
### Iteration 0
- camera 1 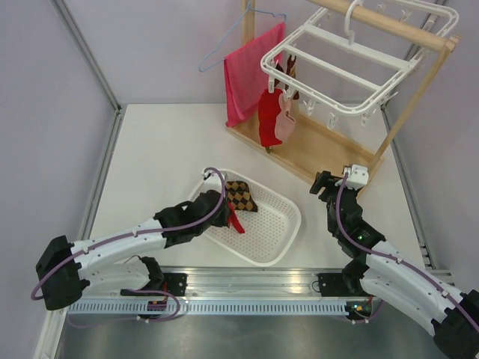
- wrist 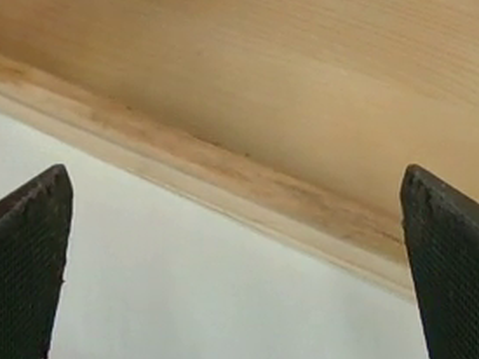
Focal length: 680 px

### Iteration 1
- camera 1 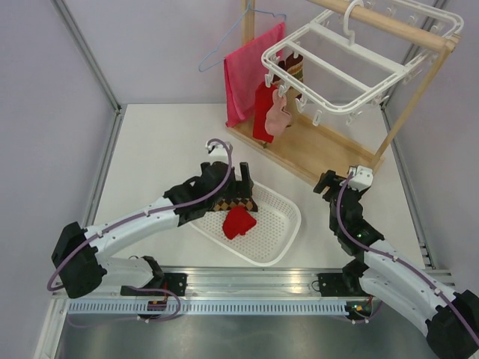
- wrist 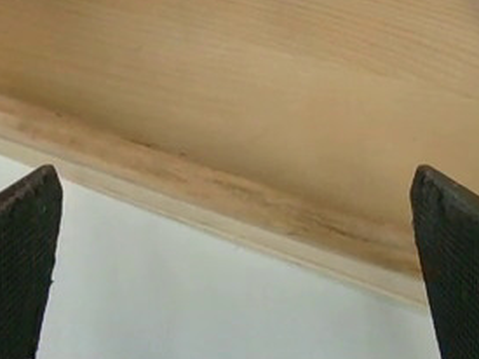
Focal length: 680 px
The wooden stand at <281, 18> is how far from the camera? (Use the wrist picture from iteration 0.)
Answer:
14.9 in
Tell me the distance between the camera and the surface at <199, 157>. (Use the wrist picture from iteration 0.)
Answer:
11.7 in
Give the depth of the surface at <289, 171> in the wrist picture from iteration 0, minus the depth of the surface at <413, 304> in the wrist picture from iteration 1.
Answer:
2.7 in
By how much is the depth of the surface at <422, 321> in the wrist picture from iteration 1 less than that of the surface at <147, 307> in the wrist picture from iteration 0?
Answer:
2.0 in
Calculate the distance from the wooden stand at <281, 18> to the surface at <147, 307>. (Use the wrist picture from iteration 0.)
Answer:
6.8 in
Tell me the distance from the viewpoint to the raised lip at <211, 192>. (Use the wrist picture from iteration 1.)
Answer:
10.5 in
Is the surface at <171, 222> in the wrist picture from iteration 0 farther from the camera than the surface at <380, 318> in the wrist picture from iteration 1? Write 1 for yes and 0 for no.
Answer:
1
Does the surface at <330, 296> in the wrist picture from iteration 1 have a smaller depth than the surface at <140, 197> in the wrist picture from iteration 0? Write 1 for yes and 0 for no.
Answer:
1
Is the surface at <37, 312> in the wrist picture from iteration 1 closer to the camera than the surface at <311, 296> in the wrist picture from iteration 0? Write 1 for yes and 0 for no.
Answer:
1
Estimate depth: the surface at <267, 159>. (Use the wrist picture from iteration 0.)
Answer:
13.5 in
